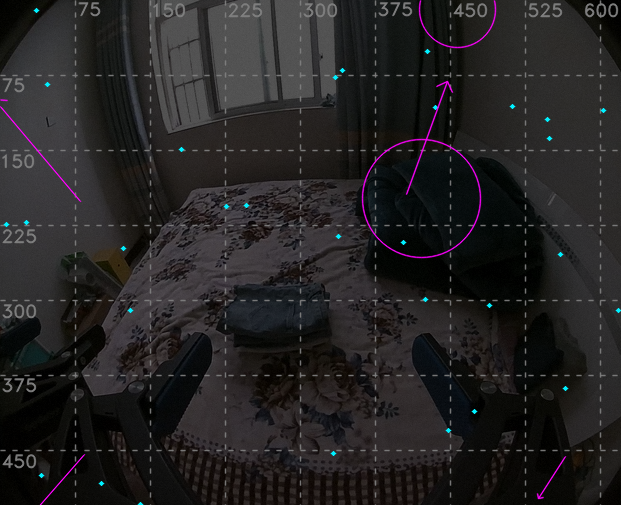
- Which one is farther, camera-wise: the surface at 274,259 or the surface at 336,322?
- The surface at 274,259
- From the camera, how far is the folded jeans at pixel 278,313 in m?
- 0.690 metres
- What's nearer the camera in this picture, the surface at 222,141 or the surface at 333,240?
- The surface at 333,240
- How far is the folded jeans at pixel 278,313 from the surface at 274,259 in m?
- 0.377 metres
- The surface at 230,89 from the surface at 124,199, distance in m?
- 1.383 metres
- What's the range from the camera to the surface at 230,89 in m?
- 1.547 metres
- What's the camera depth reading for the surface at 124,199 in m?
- 1.768 metres
